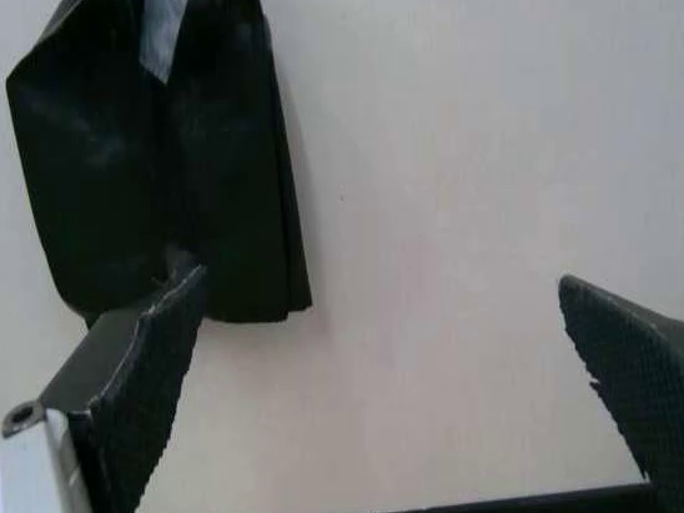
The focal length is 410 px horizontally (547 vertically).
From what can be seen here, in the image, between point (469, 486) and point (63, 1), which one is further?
point (469, 486)

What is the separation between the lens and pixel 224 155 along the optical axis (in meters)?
0.455

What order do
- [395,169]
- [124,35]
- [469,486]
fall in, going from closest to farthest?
1. [124,35]
2. [395,169]
3. [469,486]

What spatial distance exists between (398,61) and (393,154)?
81 mm

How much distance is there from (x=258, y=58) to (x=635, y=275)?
0.523 metres

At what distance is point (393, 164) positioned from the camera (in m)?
0.517

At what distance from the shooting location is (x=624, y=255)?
53.7cm

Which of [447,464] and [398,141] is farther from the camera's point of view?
[447,464]

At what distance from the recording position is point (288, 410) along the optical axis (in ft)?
1.973

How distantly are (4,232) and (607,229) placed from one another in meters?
0.810

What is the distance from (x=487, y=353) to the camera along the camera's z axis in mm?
574

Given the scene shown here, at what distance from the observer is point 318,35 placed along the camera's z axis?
0.484 meters

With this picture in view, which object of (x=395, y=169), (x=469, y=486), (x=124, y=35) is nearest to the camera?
(x=124, y=35)

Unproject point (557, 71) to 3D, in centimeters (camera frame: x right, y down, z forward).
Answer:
(25.5, -16.4, 48.8)

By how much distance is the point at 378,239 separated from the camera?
1.769 feet

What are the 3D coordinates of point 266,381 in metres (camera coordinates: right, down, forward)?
(-0.111, 0.137, 0.591)

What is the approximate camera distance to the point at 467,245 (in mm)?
539

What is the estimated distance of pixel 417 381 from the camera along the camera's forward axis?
0.586m

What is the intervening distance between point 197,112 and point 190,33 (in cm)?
6.9

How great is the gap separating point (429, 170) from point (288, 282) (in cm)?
20.6

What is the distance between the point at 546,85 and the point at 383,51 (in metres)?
0.197

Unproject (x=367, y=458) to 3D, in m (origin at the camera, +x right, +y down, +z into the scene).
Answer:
(0.039, 0.233, 0.618)

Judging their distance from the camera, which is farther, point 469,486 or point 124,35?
point 469,486
